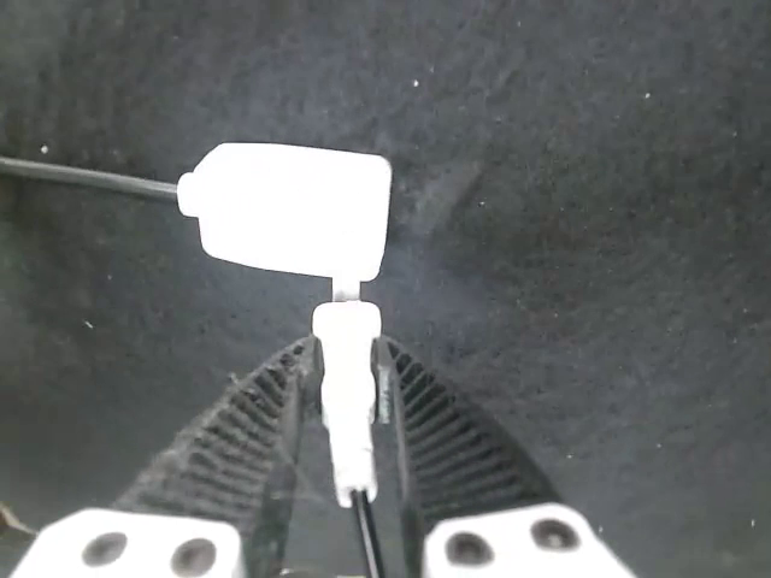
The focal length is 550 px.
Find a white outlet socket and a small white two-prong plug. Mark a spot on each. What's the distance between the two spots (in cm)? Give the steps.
White outlet socket: at (290, 222), depth ≈ 14.0 cm
Small white two-prong plug: at (346, 390), depth ≈ 12.4 cm
Gap in the image plane ≈ 4.3 cm
Depth gap = 14.0 - 12.4 = 1.6 cm
Straight-line distance = √(gap in the image plane² + depth gap²) = √(4.3² + 1.6²) = 4.6 cm
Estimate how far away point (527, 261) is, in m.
0.16
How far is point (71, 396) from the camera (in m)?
0.20
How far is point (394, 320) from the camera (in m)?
0.18
